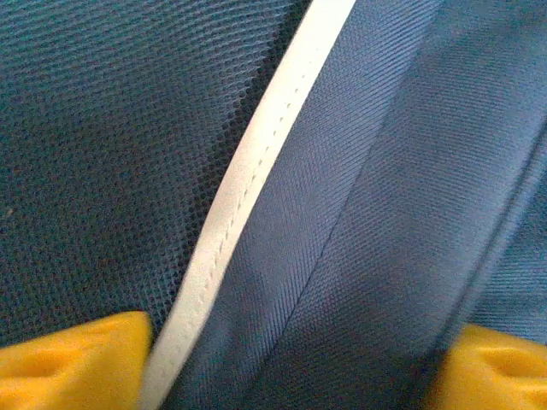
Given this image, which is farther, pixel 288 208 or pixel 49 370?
pixel 288 208

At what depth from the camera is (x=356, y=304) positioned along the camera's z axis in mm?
84

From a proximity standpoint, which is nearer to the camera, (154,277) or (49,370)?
(49,370)

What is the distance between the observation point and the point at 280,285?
90 mm

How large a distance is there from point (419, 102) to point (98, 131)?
85mm

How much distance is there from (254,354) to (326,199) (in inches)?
1.78

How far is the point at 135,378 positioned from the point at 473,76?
0.113 meters

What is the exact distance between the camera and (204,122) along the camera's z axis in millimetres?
93

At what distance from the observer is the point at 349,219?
8.8 cm

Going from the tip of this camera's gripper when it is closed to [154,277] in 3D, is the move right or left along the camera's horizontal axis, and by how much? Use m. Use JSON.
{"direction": "left", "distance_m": 0.033}

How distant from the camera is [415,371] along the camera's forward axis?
0.080m

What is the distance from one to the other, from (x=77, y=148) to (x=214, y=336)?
0.203 feet

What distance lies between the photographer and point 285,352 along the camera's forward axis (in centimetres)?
8.8

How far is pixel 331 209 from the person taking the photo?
3.52 inches

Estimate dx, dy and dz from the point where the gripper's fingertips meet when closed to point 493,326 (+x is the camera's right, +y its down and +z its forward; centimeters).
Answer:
(6.4, 0.1, 0.6)

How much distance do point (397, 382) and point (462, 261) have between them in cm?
3.3

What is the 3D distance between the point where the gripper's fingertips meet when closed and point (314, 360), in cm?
1.3

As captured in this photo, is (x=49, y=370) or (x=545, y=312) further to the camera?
(x=545, y=312)

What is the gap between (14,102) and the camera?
8.3 cm

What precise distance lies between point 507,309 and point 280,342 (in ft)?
0.226

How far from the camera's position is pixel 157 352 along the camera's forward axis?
89 millimetres

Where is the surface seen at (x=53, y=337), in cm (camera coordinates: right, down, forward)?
(-4.8, 2.9, 7.3)

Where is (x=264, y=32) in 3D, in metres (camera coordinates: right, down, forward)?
(-0.002, -0.048, 0.091)

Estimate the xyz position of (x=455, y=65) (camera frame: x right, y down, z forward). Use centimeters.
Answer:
(4.9, -3.8, 8.9)
